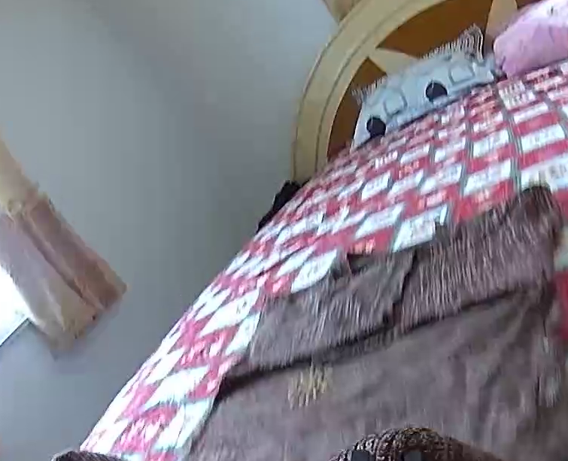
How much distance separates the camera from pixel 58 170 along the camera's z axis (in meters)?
1.903

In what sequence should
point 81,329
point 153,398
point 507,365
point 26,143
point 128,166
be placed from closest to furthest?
point 507,365
point 153,398
point 81,329
point 26,143
point 128,166

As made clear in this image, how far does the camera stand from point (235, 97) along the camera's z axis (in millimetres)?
2268

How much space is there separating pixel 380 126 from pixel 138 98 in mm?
1406

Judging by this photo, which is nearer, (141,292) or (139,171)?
(141,292)

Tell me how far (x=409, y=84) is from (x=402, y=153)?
598mm

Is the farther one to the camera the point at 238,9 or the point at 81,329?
the point at 238,9

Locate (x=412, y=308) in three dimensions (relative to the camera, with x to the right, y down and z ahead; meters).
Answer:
(0.118, 0.071, 0.411)

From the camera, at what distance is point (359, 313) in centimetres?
46.5

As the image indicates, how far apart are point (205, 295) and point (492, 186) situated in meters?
0.762

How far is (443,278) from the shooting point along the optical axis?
0.422 meters

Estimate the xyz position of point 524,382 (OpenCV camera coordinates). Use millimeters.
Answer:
(136, 83, 226)

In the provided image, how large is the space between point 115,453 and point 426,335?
526 millimetres

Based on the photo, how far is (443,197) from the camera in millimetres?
655

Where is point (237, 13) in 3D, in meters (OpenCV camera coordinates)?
(-0.266, -1.056, 2.067)

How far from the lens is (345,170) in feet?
4.806

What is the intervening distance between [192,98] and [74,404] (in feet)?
5.199

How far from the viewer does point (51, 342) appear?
159.2 cm

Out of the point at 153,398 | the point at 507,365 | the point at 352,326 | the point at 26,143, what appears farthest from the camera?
the point at 26,143

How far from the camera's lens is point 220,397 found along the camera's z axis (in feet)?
1.752

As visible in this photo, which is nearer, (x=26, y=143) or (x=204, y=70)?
(x=26, y=143)

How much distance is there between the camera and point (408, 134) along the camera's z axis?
1.351m

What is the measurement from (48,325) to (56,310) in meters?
0.064
